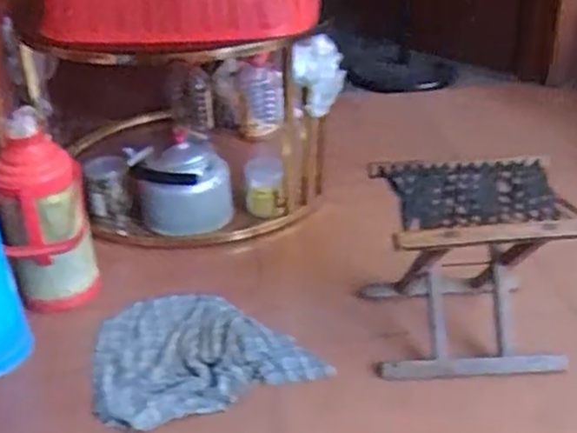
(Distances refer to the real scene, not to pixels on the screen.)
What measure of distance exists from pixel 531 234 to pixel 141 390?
671 millimetres

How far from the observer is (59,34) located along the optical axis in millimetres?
1303

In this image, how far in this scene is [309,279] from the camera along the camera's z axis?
4.588 ft

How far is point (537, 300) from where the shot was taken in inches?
54.05

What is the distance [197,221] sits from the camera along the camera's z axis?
63.17 inches

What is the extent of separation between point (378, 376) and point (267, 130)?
883 millimetres

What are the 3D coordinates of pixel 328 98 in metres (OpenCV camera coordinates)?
(0.082, -0.243, 1.404)

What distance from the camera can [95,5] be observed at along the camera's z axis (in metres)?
1.300

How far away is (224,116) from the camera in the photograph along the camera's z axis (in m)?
1.938

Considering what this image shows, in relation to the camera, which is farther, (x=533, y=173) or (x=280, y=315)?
(x=280, y=315)

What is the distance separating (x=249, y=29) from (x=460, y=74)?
1.051 meters

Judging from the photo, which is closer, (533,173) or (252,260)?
(533,173)

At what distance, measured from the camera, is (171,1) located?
1266mm

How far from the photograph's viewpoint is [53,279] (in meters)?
1.262

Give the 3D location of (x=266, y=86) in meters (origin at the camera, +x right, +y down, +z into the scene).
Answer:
(-0.058, -0.341, 1.779)

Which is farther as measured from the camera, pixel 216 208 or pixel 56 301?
pixel 216 208

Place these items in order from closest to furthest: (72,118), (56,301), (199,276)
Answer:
(56,301), (199,276), (72,118)

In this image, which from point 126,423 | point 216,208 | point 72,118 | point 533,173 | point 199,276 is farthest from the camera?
point 72,118

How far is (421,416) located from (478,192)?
380 millimetres

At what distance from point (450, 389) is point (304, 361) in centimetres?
24.8

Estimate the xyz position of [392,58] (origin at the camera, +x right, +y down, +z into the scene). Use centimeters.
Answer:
(32.3, -49.0, 211.3)

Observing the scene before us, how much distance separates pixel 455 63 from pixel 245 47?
1.027 meters

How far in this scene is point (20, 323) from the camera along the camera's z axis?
120.2 centimetres
